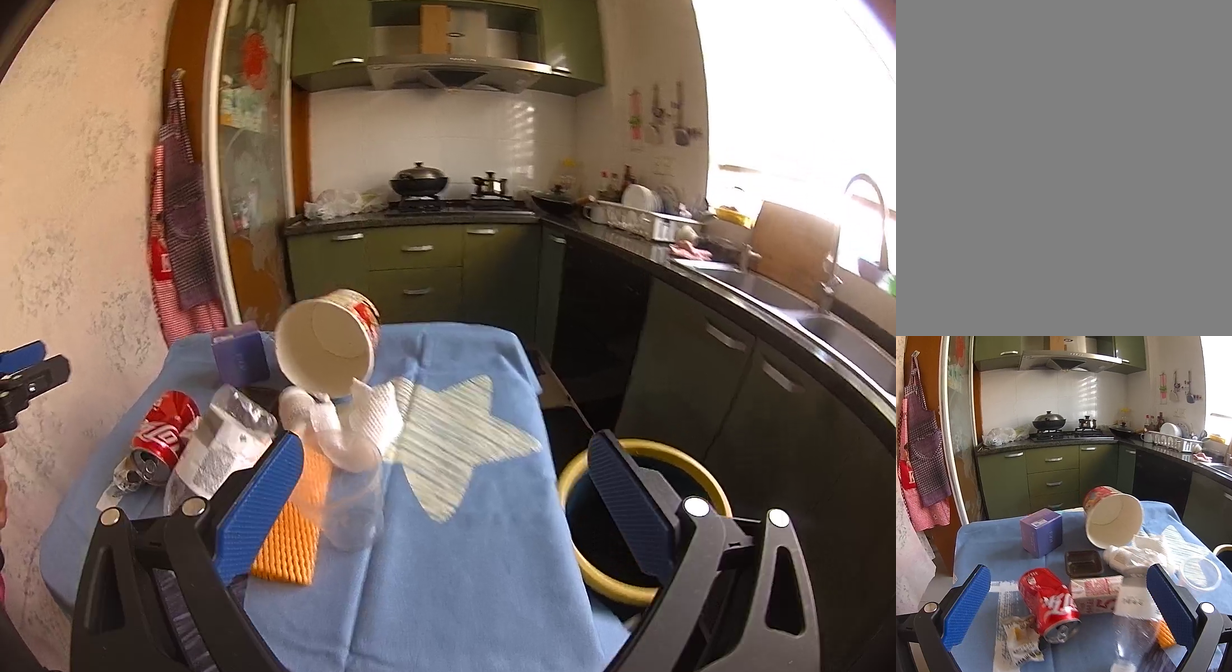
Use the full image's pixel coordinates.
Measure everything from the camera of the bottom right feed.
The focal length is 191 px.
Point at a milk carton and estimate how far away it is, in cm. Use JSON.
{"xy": [1095, 594], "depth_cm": 26.0}
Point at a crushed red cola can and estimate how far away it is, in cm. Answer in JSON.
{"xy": [1049, 605], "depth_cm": 22.6}
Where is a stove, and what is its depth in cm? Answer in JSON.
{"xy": [1067, 433], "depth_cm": 174.6}
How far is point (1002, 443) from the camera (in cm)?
161.4
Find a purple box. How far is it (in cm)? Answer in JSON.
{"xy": [1040, 532], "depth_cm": 38.4}
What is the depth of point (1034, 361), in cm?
132.0
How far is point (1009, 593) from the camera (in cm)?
32.2
